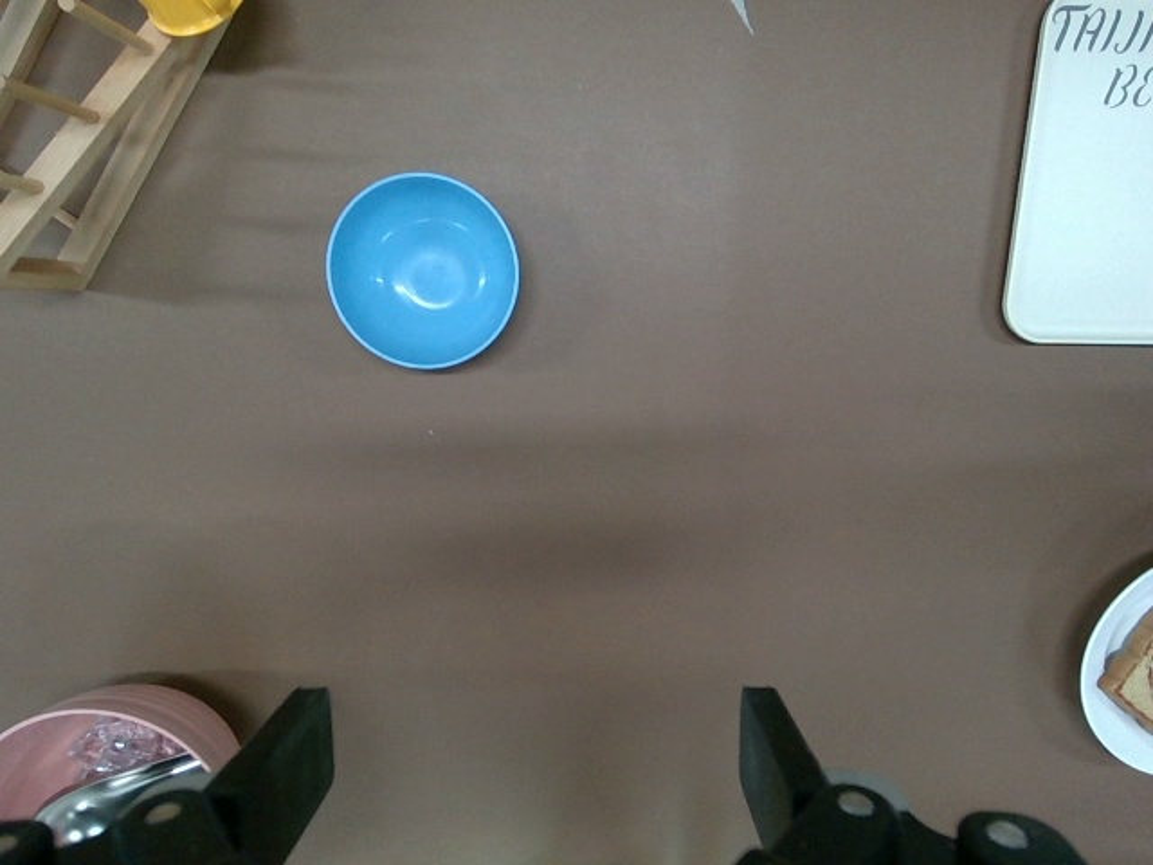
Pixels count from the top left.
- Swinging the camera right or left: which one points it more at the round white plate near [1126, 739]?
- right
- To reach the round white plate near [1126, 739] from the image centre, should the gripper move away from or towards the image's left edge?
- away from
